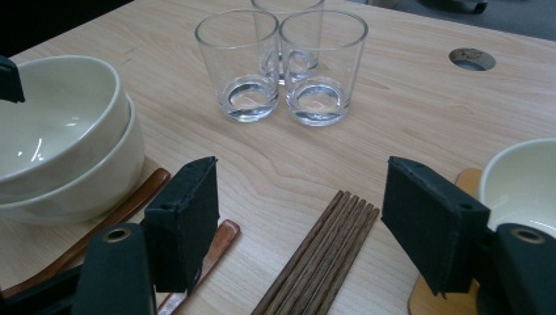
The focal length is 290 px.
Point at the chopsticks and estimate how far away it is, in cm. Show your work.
Pixel: (320, 256)
Edges: (298, 249), (342, 281)
Apparent size = √((342 − 298)² + (281 − 249)²) = 54 px
Actual size ≈ 3.5 cm
Depth = focal length × actual size / apparent size = 290 × 3.5 / 54 = 18.8 cm
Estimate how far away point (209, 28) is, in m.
0.261
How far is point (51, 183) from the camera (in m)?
0.165
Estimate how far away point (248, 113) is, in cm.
28.5
